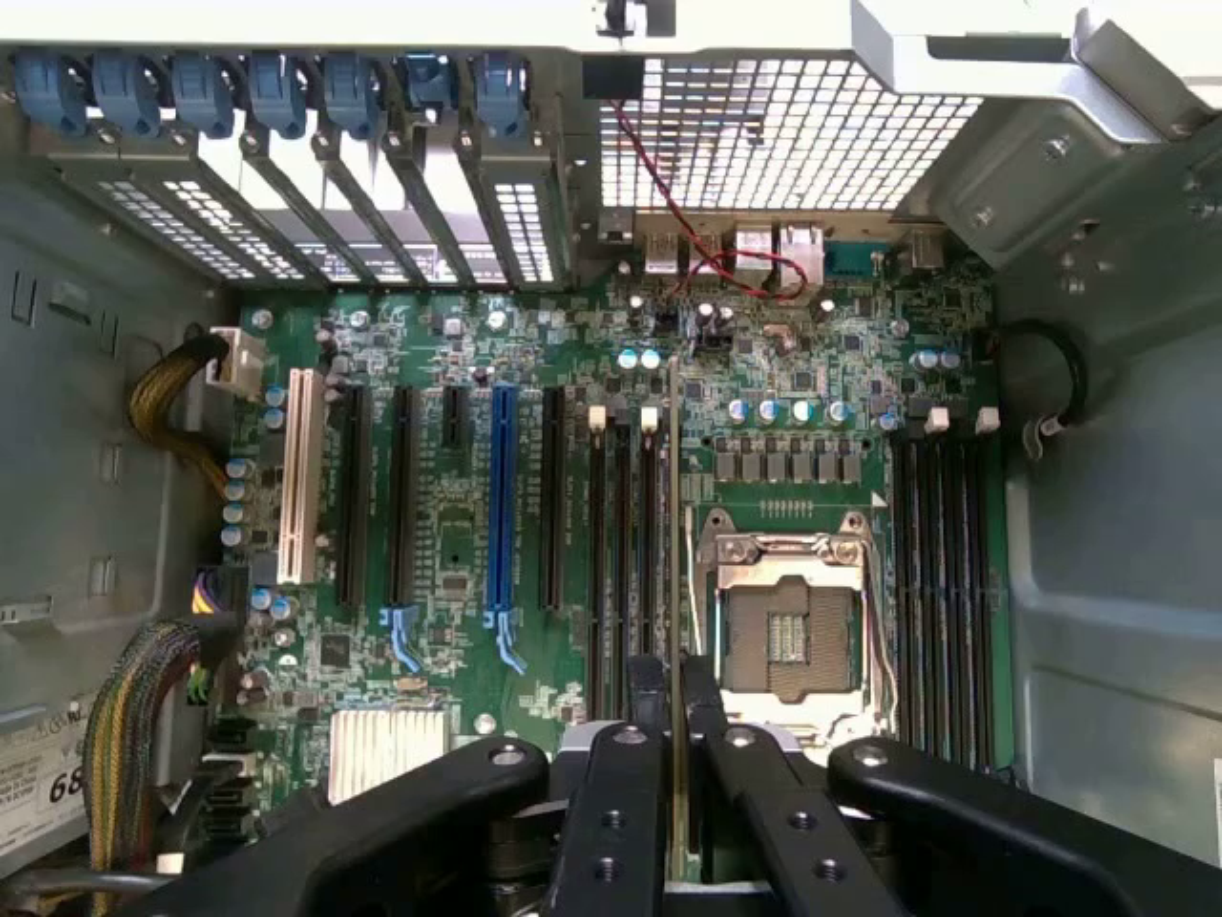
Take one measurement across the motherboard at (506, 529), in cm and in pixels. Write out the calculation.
Actual span ≈ 31.5 cm
Opposite edges: (226, 546), (1001, 500)
Apparent span = √((1001 - 226)² + (546 - 500)²) = 776 px
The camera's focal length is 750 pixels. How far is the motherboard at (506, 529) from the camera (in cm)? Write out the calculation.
Depth = focal length · actual span / apparent span = 750 · 31.5 / 776 = 30.4 cm
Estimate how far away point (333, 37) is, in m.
0.170
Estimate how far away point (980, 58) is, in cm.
18.9
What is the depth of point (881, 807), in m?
0.097
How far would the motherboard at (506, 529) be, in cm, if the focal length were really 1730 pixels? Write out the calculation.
Depth = focal length · actual span / apparent span = 1730 · 31.5 / 776 = 70.2 cm
